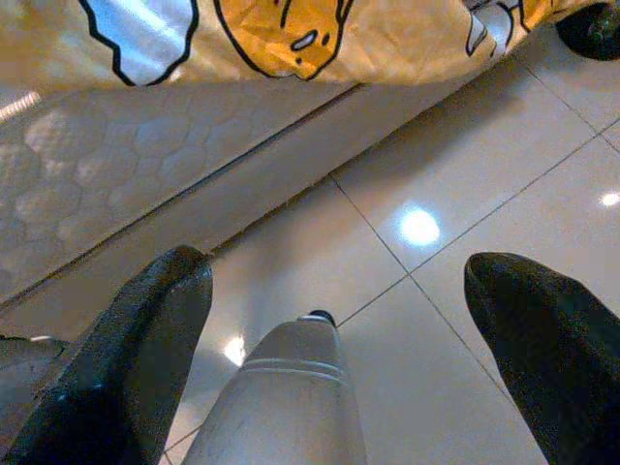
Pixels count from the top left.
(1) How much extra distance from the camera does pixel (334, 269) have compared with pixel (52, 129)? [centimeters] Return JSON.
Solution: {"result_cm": 41.1}
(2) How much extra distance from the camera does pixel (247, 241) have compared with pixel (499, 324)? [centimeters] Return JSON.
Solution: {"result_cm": 66.0}
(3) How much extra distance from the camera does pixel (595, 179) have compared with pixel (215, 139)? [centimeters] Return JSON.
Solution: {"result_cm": 32.7}
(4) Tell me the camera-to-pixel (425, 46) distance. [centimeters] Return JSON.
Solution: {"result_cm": 44.0}
